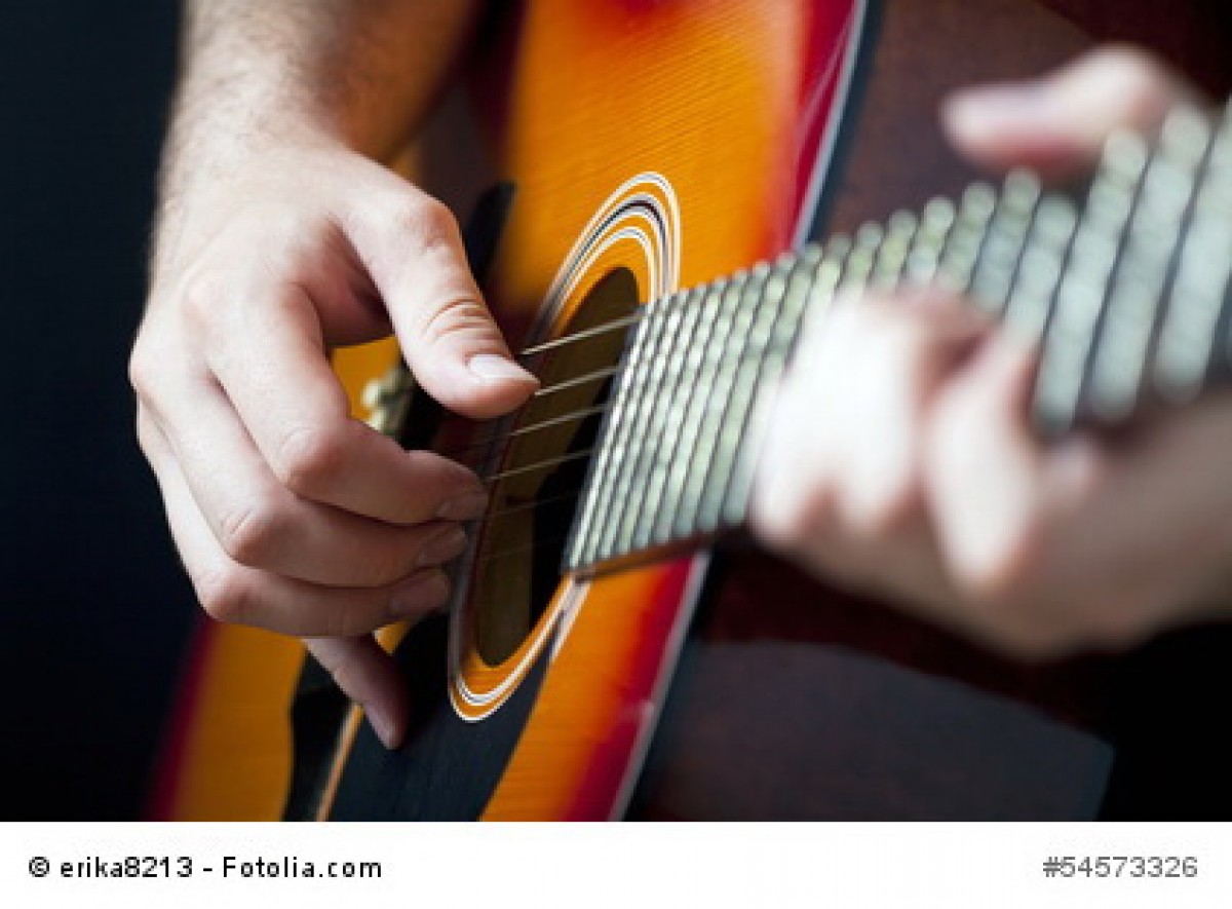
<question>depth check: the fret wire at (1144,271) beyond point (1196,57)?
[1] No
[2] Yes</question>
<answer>1</answer>
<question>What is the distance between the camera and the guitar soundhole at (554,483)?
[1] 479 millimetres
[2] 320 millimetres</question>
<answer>1</answer>
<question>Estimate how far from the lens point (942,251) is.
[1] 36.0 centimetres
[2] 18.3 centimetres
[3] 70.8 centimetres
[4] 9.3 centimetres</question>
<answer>1</answer>
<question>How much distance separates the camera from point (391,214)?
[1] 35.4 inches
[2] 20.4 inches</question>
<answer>2</answer>
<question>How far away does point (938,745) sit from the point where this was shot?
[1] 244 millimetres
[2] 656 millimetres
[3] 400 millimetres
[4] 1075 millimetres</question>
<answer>3</answer>
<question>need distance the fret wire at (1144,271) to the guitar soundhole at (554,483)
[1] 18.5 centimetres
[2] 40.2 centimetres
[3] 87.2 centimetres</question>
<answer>1</answer>
